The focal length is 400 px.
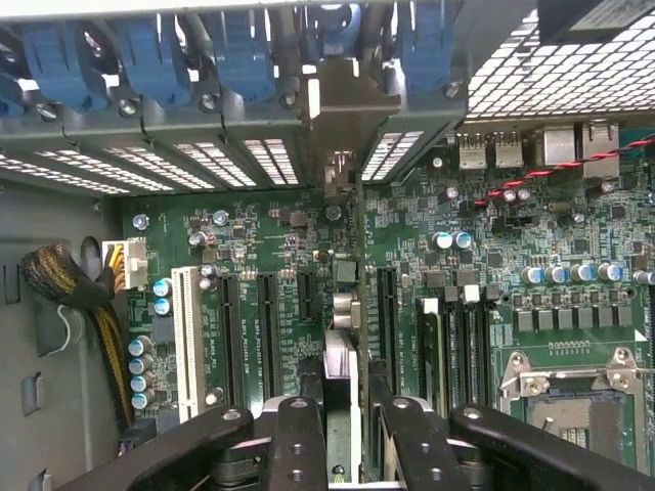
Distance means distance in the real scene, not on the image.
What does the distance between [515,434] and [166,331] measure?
16.9cm

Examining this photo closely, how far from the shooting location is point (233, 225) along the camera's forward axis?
211 millimetres

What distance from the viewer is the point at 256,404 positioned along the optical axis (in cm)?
21.0

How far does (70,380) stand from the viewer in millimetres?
174

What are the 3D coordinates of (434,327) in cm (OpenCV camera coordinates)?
(5.1, 3.7, 19.1)

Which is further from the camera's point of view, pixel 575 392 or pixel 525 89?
pixel 575 392

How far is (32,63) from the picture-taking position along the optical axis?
3.40 inches

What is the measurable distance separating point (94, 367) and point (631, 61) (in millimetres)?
246

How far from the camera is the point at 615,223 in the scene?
0.697 ft

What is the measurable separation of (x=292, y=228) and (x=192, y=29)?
0.127 m

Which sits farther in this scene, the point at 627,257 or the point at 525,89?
the point at 627,257

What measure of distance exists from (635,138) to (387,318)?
15.7cm

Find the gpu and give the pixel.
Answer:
[341, 307]

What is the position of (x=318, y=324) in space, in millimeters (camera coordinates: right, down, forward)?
(-4, 39, 211)

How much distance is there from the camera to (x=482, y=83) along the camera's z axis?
13.7 cm

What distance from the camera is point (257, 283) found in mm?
210

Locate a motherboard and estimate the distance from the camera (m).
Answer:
(256, 235), 0.211 m

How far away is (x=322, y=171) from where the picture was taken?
168mm

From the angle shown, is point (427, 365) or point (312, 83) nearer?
point (312, 83)
